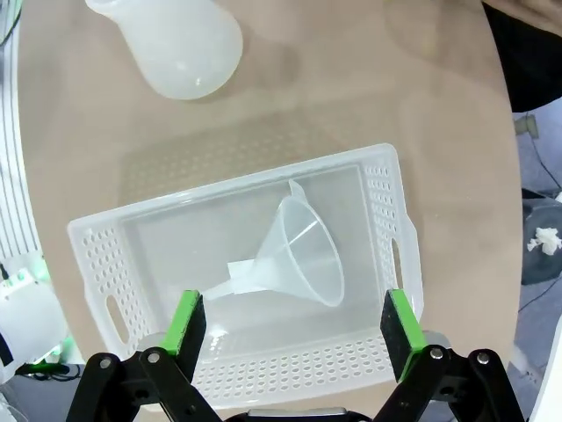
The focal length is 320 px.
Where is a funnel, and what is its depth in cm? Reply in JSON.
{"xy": [307, 251], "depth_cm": 32.0}
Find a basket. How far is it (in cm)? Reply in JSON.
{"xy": [386, 188], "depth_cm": 25.1}
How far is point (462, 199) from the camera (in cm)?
30.8
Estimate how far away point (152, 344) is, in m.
0.10
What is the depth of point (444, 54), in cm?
28.2
